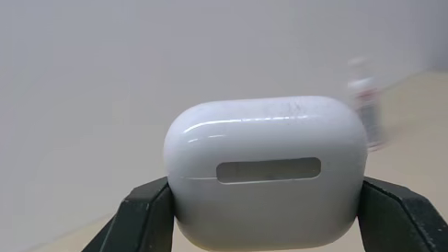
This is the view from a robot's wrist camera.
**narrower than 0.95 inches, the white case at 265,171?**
No

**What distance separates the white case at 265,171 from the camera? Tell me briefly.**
The z-distance from the camera to the white case at 265,171 is 8.8 centimeters.

